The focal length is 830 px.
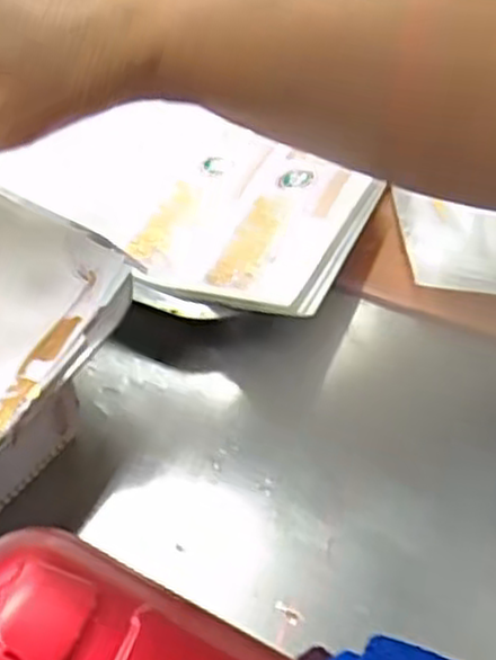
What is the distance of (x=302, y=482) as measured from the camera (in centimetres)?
37.6

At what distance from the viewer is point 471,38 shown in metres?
0.315

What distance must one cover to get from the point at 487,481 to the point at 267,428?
9.7 centimetres

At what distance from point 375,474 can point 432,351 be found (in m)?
0.076

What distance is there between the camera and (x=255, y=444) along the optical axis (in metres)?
0.384

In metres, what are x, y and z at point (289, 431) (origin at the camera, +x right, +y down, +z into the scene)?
(0.018, 0.045, 0.390)

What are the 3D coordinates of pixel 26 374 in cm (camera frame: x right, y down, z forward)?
(-8.4, 1.7, 31.4)

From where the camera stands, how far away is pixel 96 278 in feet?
1.150

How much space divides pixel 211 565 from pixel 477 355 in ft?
0.548

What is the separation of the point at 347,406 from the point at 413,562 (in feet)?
0.258

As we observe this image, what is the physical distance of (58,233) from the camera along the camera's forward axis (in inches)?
14.15

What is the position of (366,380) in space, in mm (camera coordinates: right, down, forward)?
(56, 23, 414)

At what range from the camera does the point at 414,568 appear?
35.5 centimetres

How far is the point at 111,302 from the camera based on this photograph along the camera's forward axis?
0.339m

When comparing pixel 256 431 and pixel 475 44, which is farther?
pixel 256 431

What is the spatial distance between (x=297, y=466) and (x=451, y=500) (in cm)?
6.5

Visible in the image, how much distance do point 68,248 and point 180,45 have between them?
0.348 feet

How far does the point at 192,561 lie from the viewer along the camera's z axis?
13.78 inches

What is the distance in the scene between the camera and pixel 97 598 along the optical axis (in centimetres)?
19.3
